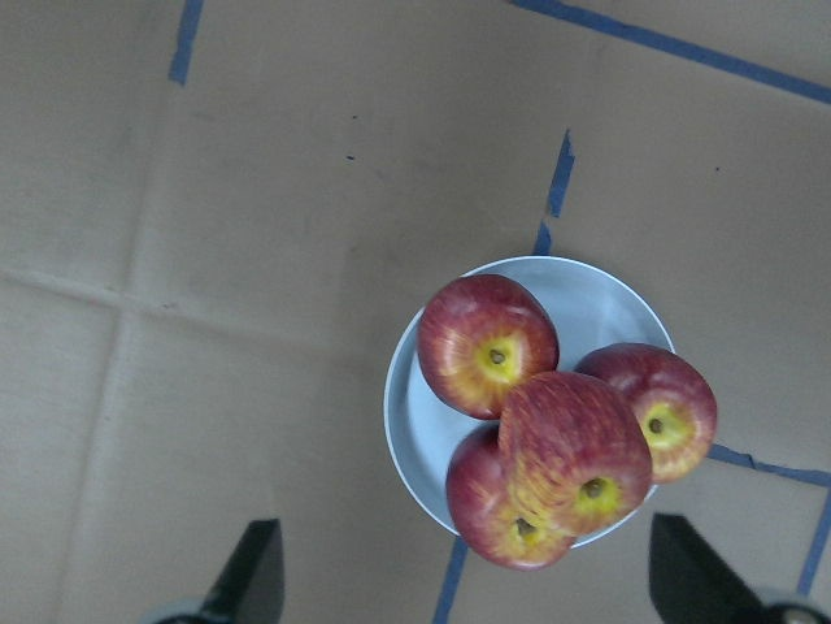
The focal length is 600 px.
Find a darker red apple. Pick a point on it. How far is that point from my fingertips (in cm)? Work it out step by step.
Where the fingertips would meet: pixel (463, 531), depth ≈ 16.0 cm
Darker red apple: pixel (491, 525), depth ≈ 31.9 cm
Ahead = object depth − fingertip depth = 31.9 − 16.0 = 15.9 cm
Right of the fingertips ≈ 2.7 cm
Down from the fingertips ≈ 5.4 cm
Distance = √(ahead² + right² + down²) = √(15.9² + 2.7² + 5.4²) = 17.0 cm
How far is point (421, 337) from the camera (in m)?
0.32
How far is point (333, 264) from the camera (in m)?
0.37
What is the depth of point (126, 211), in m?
0.36
